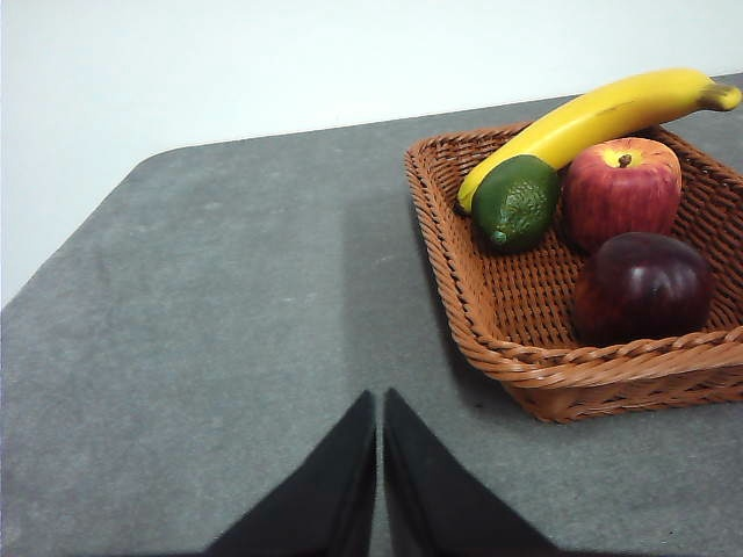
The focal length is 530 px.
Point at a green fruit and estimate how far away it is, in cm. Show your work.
Pixel: (514, 202)
Opposite edges: (489, 173), (545, 230)
Apparent size = √((545 - 489)² + (230 - 173)²) = 80 px
Physical size ≈ 5.4 cm
Distance = focal length × physical size / apparent size = 530 × 5.4 / 80 = 35.8 cm
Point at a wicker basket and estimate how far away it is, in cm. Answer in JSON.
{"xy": [506, 302], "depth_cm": 32.4}
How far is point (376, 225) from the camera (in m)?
0.450
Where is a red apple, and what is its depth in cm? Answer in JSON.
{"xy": [622, 185], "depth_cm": 31.0}
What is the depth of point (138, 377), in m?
0.319
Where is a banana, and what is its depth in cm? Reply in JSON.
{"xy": [633, 103], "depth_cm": 37.6}
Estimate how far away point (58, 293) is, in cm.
41.3
